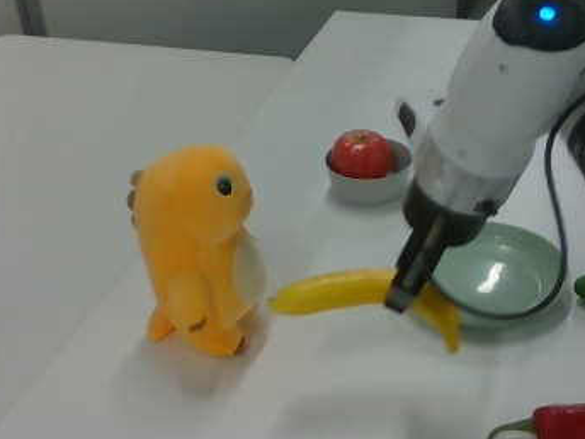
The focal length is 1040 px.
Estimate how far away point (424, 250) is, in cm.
91.6
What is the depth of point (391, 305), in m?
1.00
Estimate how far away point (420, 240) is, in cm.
91.0
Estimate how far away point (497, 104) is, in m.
0.77
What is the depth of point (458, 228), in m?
0.89
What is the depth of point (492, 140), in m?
0.79
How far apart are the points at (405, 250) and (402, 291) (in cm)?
4.0
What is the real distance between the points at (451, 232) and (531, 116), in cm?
14.9
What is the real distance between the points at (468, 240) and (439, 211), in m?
0.04
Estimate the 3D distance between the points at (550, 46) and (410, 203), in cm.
21.0
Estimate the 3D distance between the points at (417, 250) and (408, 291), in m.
0.04
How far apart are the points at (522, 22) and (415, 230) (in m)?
0.23
